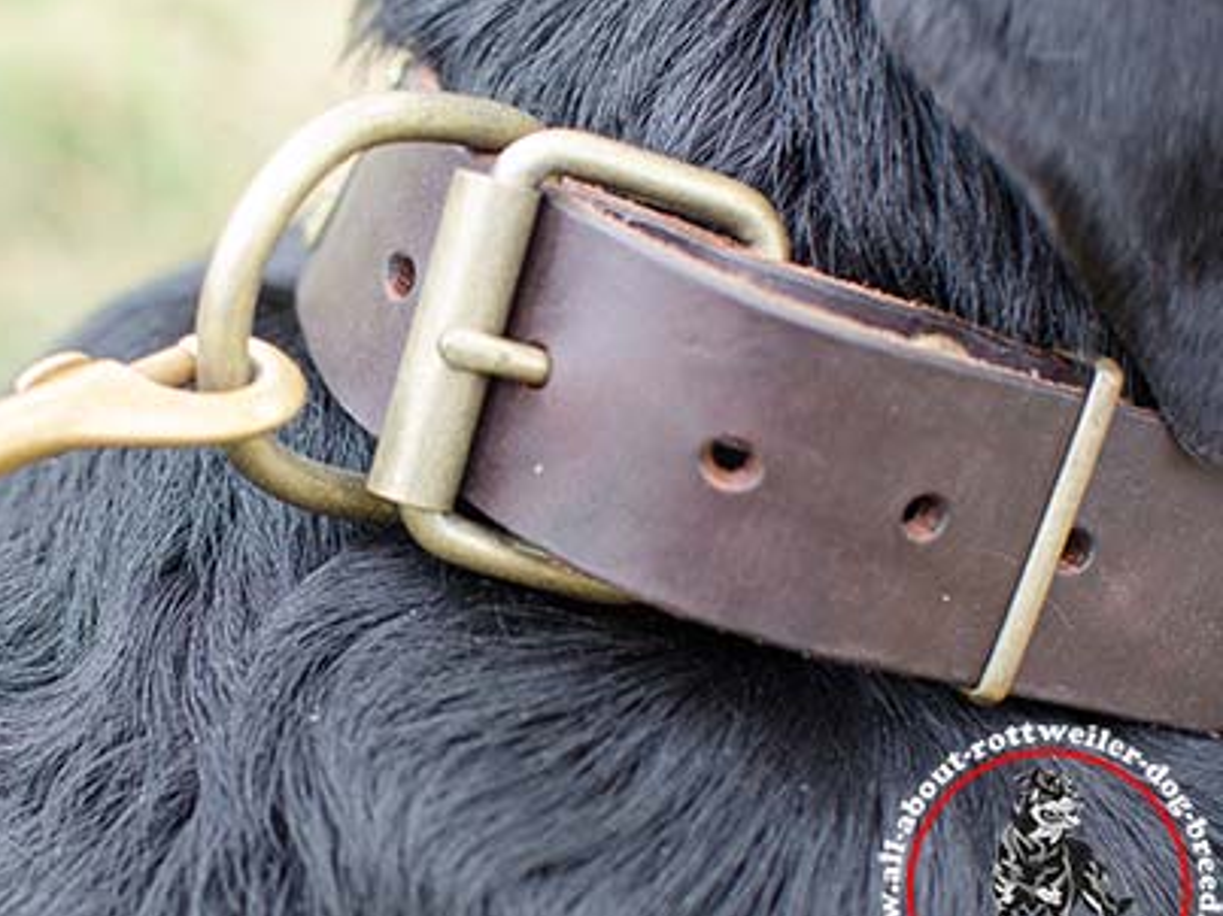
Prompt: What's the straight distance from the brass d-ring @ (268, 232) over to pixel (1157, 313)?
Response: Somewhere around 10.4 centimeters.

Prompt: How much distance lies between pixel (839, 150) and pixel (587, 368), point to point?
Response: Approximately 4.3 centimeters.

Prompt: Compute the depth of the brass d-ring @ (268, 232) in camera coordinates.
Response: Close to 40.1 centimeters.

